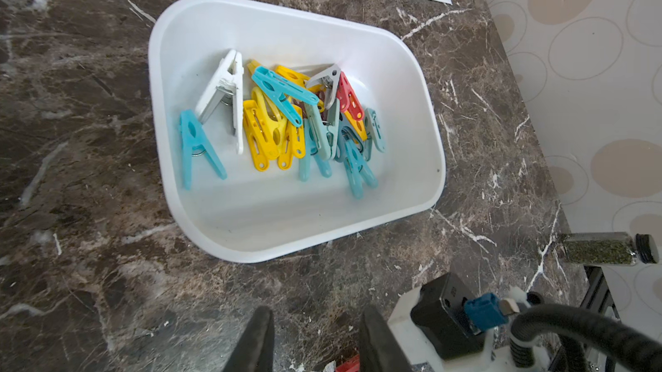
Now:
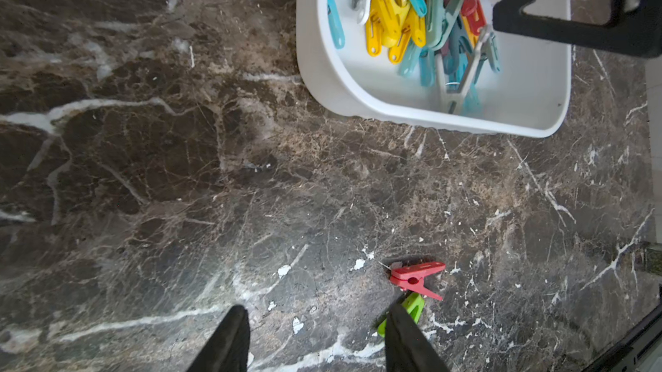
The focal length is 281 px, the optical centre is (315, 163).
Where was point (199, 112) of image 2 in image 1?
[74, 299]
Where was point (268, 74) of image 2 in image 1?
[152, 229]
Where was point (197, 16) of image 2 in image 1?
[59, 200]
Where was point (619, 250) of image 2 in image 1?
[542, 253]
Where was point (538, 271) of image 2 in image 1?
hidden
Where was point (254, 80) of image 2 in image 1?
[135, 241]
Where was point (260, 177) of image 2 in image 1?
[159, 339]
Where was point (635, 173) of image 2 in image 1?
[536, 179]
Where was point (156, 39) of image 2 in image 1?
[11, 242]
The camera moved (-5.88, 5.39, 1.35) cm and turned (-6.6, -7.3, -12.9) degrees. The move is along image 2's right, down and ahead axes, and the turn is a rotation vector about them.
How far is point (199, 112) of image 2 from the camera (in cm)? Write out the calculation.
Match in image 1: (74, 299)
Lens distortion: small, but non-square pixels can throw off triangulation
Depth ≈ 17.6 cm
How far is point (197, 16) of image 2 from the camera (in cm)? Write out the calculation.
Match in image 1: (59, 200)
Lens distortion: small, but non-square pixels can throw off triangulation
Depth ≈ 17.6 cm
